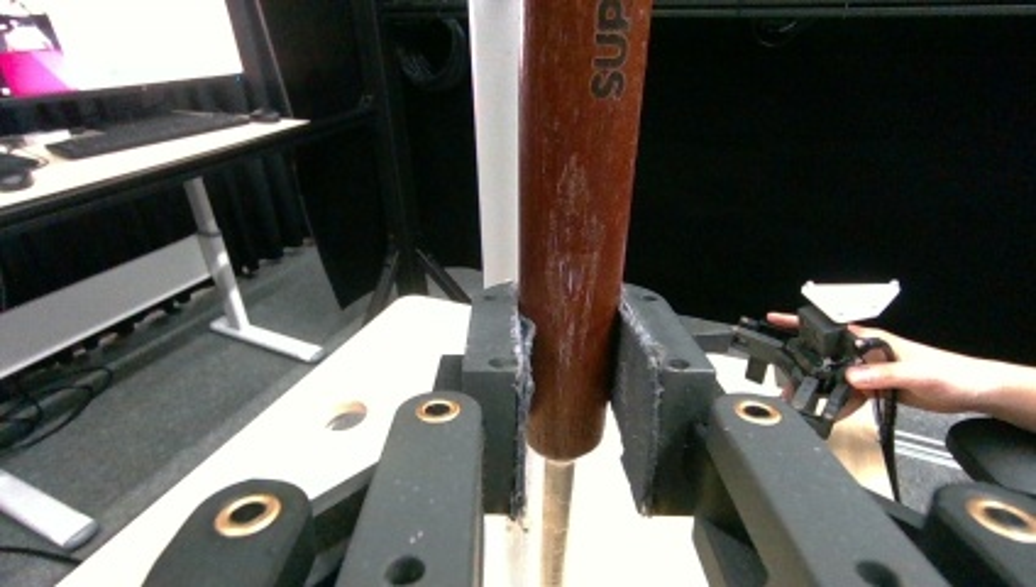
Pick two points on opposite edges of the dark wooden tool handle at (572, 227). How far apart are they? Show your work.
Physical size ≈ 1.7 cm
Endpoints: (522, 224), (627, 231)
Size in the image = √((627 − 522)² + (231 − 224)²) = 105 px
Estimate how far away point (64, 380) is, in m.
1.875
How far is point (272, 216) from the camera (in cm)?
258.8
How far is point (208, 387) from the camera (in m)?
1.810
